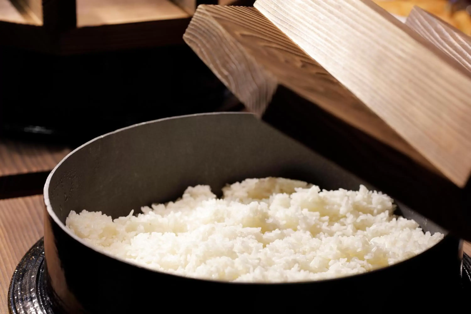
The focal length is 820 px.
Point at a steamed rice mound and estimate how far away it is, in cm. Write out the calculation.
Position in the image: (261, 231)
Edges: (74, 231), (442, 234)
Size in the image = √((442 - 74)² + (234 - 231)²) = 368 px
Actual size ≈ 22.4 cm
Depth = focal length · actual size / size in the image = 820 · 22.4 / 368 = 49.9 cm
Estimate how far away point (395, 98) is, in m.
0.388
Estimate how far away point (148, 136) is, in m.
0.568
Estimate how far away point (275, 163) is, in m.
0.618
